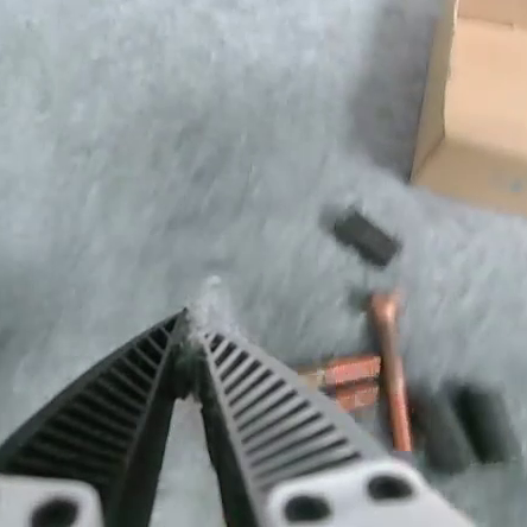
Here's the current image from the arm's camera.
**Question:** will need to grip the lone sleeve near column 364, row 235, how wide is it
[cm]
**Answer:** 1.6 centimetres

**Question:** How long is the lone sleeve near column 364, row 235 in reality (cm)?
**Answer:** 3.3 centimetres

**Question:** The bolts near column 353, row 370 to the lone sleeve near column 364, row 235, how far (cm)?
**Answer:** 6.7 centimetres

